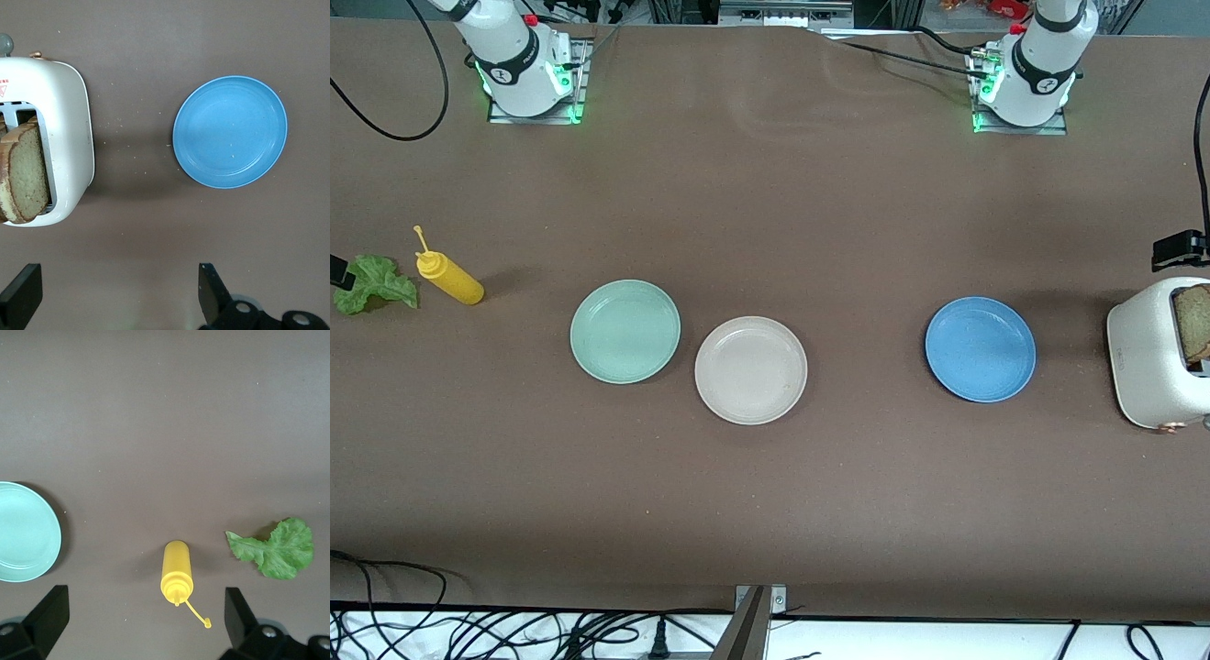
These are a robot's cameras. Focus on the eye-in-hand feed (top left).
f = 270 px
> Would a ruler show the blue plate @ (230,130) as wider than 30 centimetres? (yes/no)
No
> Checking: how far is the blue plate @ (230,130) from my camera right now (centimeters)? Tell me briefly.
Estimated at 47.8 centimetres.
